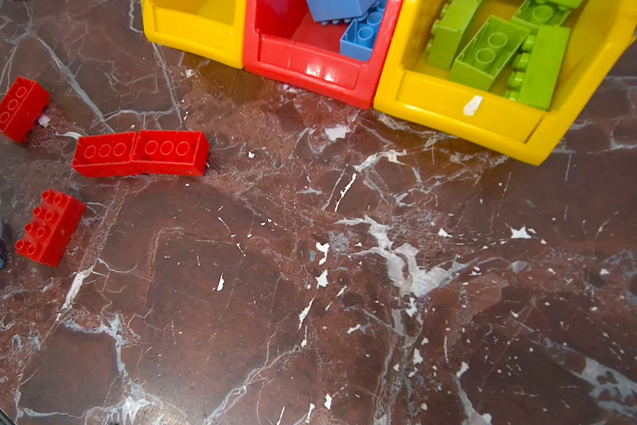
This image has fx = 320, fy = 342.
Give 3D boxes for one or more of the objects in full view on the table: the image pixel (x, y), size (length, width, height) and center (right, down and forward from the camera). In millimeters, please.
1. red toy brick: [185, 153], [70, 36, 24], [-132, -46, 292] mm

